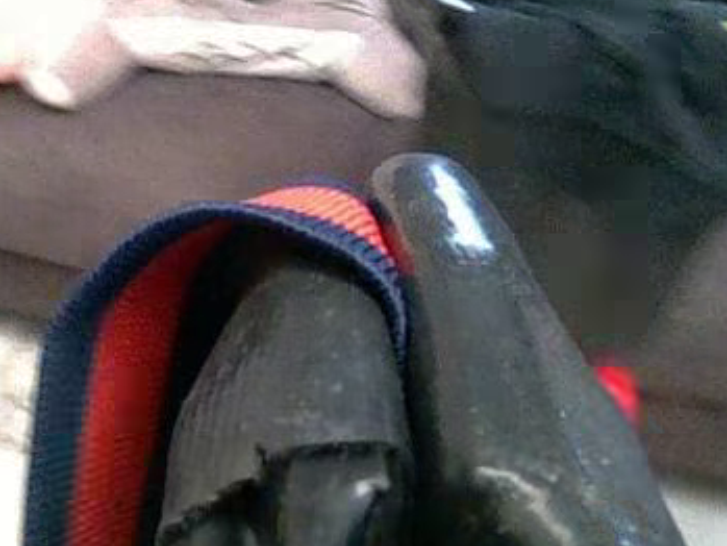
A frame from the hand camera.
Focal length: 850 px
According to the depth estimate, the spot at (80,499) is 7.6cm from the camera.
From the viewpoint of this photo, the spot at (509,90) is 56.5cm away.
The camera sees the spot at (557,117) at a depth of 56.2cm.
